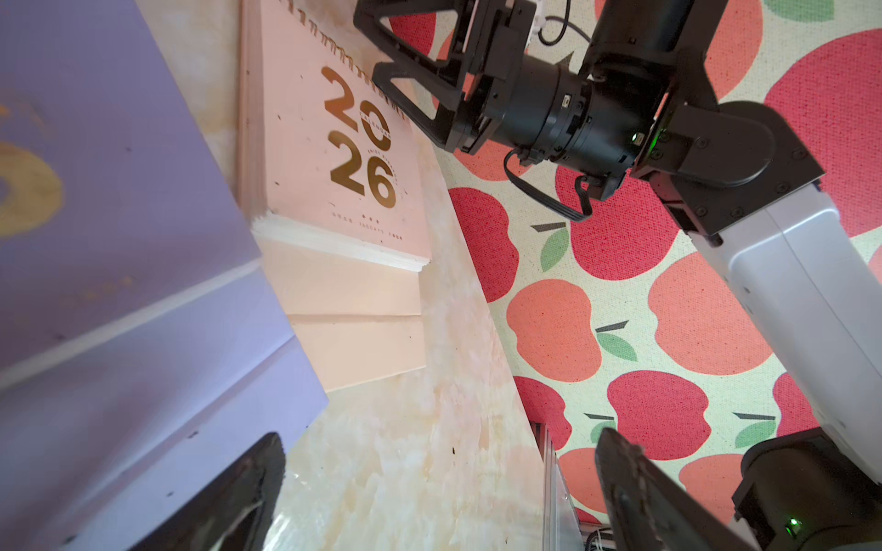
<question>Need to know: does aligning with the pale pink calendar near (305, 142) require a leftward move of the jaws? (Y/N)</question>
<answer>Y</answer>
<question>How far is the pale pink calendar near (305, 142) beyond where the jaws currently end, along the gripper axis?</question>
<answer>approx. 0.123 m</answer>
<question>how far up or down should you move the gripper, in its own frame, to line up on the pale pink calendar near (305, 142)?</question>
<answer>up 0.070 m</answer>
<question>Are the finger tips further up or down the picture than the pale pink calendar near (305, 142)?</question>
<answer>down</answer>
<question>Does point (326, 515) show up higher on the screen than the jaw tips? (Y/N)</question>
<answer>N</answer>
